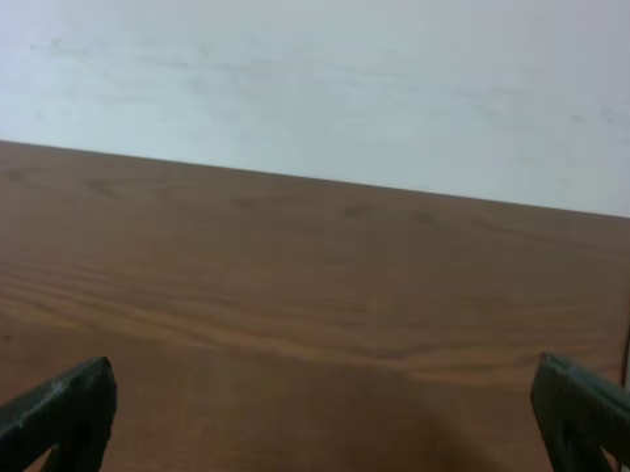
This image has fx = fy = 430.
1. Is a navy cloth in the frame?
No
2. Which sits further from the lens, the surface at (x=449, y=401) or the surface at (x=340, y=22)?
surface at (x=340, y=22)
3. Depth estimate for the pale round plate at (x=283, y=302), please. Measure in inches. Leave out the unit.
Pale round plate not visible
